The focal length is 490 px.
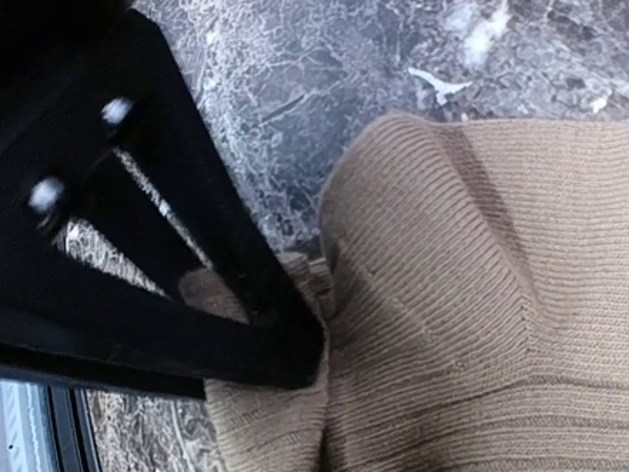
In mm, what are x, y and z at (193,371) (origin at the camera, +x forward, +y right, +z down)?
(74, -19, 22)

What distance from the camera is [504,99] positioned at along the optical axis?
0.092 m

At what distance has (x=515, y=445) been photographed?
6.8cm

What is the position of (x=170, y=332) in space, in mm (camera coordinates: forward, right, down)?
(70, -22, 14)

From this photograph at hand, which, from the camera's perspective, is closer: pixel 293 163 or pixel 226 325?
pixel 226 325

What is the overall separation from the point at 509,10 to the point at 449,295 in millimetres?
64

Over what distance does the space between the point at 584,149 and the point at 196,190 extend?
0.230 feet

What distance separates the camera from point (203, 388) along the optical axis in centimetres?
10.0

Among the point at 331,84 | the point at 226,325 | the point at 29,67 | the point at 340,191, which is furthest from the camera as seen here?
the point at 331,84

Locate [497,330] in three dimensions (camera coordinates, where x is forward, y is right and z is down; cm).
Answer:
(7.4, 3.0, 1.5)

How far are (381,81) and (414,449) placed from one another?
0.083m

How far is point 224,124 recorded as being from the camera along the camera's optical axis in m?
0.157

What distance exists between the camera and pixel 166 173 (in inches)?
3.52

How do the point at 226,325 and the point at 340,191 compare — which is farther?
the point at 340,191

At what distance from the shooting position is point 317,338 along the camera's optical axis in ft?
0.322

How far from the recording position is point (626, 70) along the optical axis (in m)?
0.075

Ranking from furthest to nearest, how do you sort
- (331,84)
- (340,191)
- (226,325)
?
1. (331,84)
2. (340,191)
3. (226,325)

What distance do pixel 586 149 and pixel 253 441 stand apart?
0.084 m

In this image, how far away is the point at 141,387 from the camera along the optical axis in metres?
0.090

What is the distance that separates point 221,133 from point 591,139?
0.377 ft

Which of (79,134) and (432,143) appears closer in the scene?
(79,134)

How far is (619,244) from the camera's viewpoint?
6.7 cm

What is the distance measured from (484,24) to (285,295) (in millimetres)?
73
